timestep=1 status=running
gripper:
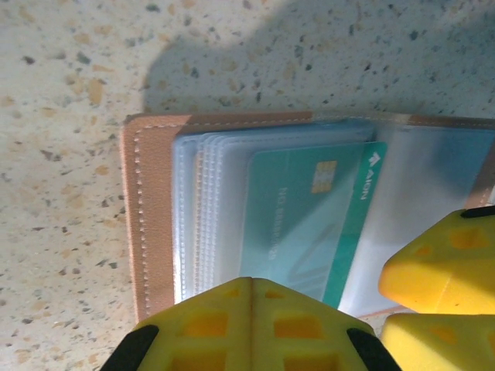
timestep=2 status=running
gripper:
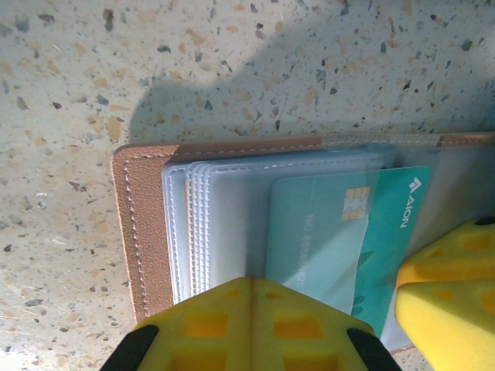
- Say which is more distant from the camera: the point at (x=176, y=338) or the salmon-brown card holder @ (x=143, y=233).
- the salmon-brown card holder @ (x=143, y=233)
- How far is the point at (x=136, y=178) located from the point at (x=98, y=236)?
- ~0.022 metres
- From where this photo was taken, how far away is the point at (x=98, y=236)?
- ~0.086 metres
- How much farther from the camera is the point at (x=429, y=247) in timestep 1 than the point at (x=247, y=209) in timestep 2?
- 0.021 metres
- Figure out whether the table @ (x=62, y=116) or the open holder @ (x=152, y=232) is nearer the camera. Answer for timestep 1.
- the table
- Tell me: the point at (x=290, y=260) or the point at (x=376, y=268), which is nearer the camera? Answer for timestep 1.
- the point at (x=290, y=260)
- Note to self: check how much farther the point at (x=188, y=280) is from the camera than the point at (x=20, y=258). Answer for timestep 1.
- ~0.022 metres
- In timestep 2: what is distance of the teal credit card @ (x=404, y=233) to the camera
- ~0.104 metres
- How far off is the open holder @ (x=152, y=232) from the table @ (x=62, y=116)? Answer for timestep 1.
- ~0.040 metres
